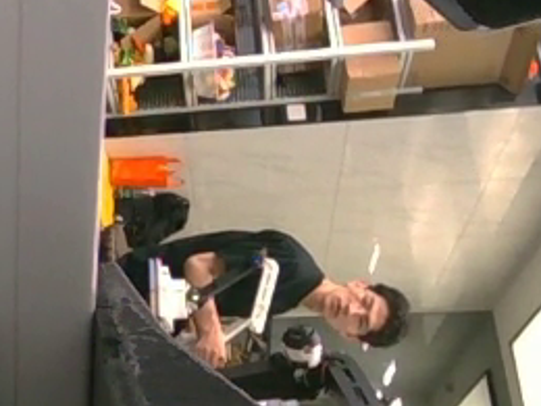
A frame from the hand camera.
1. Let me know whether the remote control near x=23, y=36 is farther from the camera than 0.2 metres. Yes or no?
no
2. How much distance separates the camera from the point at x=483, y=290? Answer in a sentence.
The camera sees the point at x=483, y=290 at a depth of 5.18 metres.
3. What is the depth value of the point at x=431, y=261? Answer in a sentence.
The point at x=431, y=261 appears at a camera distance of 5.07 metres.
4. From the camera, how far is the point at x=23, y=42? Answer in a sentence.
The camera sees the point at x=23, y=42 at a depth of 0.10 metres.
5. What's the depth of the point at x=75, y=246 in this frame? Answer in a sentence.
Along the camera's viewing axis, the point at x=75, y=246 is 0.11 metres out.
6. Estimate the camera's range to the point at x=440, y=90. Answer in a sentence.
Seen from the camera, the point at x=440, y=90 lies at a depth of 4.62 metres.
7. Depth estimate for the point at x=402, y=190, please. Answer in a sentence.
Along the camera's viewing axis, the point at x=402, y=190 is 4.83 metres out.
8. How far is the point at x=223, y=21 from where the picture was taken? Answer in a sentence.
The camera's distance to the point at x=223, y=21 comes out to 4.42 metres.
